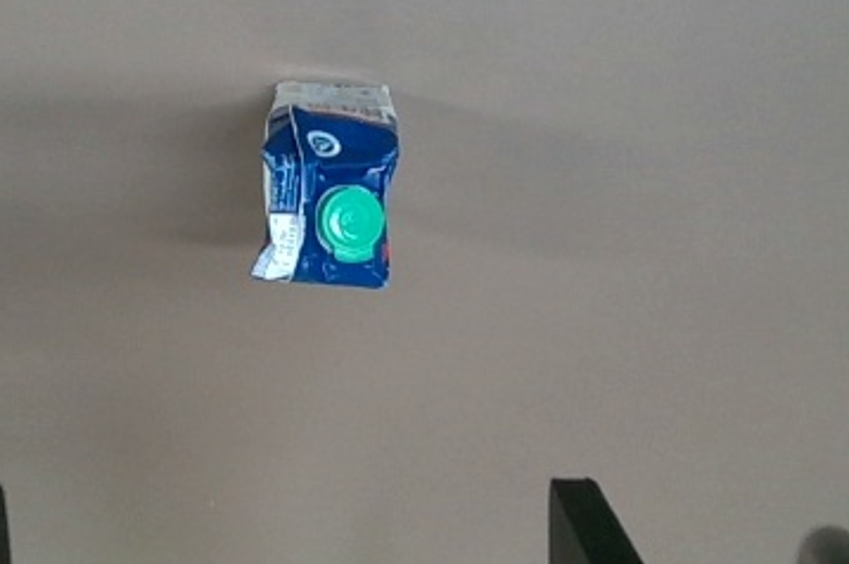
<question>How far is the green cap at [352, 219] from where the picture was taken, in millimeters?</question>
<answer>428 mm.</answer>
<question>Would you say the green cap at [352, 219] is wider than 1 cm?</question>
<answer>Yep.</answer>
